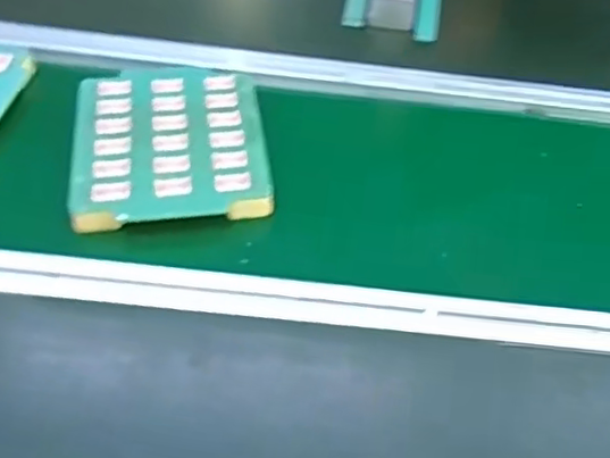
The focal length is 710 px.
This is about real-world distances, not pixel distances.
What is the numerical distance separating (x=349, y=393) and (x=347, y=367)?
24mm

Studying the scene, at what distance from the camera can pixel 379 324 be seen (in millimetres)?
588

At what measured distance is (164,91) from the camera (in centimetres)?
77.1

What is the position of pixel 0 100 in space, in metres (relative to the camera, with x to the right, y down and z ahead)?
(-0.311, -0.133, 0.749)

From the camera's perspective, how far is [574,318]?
604 millimetres

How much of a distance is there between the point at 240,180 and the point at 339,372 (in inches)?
8.85

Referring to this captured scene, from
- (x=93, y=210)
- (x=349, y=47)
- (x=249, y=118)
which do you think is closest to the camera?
(x=93, y=210)

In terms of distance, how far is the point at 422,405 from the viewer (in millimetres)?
523

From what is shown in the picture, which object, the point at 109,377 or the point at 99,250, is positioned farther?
the point at 99,250

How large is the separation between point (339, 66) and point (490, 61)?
356mm

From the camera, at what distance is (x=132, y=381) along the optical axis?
0.536 m

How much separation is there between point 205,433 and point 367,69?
0.509 metres

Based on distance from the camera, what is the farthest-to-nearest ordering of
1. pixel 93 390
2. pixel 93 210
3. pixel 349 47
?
pixel 349 47, pixel 93 210, pixel 93 390

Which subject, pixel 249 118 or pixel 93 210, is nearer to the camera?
pixel 93 210

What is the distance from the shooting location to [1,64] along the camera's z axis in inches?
31.13

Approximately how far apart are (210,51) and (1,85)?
10.35 inches

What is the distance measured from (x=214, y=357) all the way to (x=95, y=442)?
0.344 ft

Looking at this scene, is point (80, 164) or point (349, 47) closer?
point (80, 164)

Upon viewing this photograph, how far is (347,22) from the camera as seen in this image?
924 mm

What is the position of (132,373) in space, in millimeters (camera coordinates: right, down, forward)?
(-128, 108, 543)

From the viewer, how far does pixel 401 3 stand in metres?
0.899

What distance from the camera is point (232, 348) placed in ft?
1.864

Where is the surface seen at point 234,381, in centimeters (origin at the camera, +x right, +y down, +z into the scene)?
(-5.2, 11.5, 54.2)
